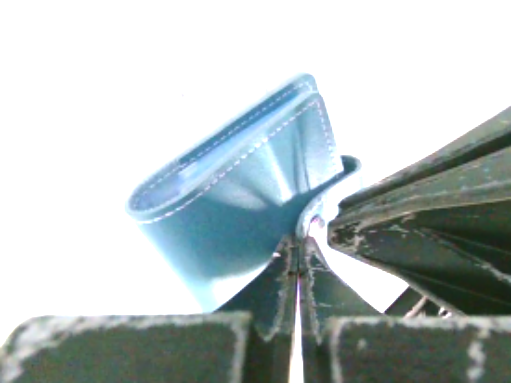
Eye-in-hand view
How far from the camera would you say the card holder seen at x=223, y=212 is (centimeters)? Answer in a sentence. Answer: The card holder seen at x=223, y=212 lies at roughly 12.6 centimetres from the camera.
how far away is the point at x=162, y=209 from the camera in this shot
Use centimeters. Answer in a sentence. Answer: The distance from the camera to the point at x=162, y=209 is 11.4 centimetres.
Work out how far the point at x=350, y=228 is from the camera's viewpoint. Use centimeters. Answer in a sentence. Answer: Looking through the camera, the point at x=350, y=228 is about 13.0 centimetres away.
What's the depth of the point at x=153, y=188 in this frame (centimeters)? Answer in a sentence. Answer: The point at x=153, y=188 has a depth from the camera of 12.4 centimetres.
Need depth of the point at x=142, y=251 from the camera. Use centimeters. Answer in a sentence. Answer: From the lens, the point at x=142, y=251 is about 13.5 centimetres away.
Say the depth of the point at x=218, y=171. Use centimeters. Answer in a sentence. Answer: The scene depth at the point at x=218, y=171 is 12.1 centimetres.
